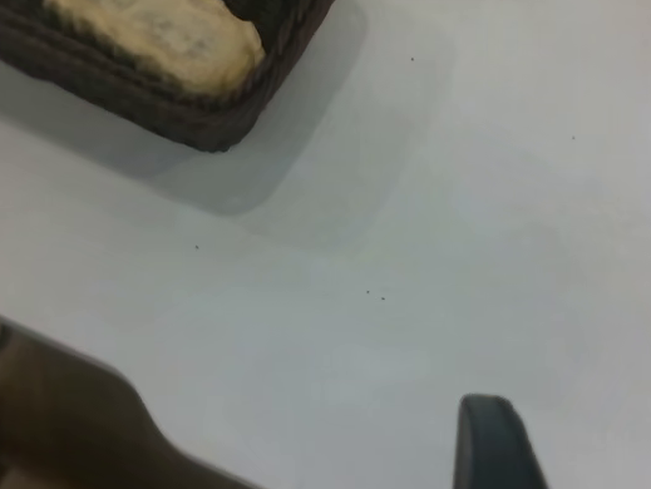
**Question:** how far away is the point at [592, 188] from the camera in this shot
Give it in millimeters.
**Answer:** about 496 millimeters

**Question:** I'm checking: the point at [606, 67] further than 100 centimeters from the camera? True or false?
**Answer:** false

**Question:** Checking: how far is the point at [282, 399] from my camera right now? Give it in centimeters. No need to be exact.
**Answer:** about 42 centimeters

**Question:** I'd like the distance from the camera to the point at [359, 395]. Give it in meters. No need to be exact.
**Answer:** about 0.43 meters

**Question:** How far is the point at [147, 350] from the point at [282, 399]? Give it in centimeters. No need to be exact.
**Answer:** about 8 centimeters

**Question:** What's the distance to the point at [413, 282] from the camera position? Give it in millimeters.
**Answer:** about 460 millimeters

